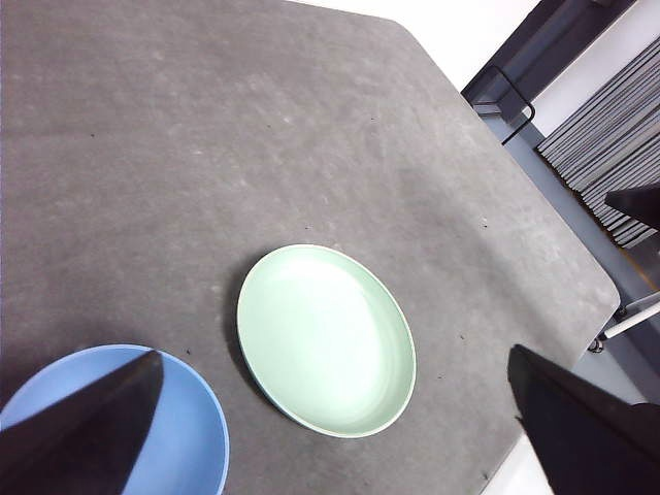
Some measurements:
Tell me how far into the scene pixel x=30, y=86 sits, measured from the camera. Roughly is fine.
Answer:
46 cm
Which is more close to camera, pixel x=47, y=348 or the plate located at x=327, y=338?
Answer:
pixel x=47, y=348
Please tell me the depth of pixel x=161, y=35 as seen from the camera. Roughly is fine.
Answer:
61 cm
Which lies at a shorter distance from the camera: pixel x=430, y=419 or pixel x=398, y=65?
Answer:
pixel x=430, y=419
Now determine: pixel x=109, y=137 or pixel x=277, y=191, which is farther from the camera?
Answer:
pixel x=277, y=191
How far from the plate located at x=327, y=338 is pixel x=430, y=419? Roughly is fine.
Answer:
14 cm
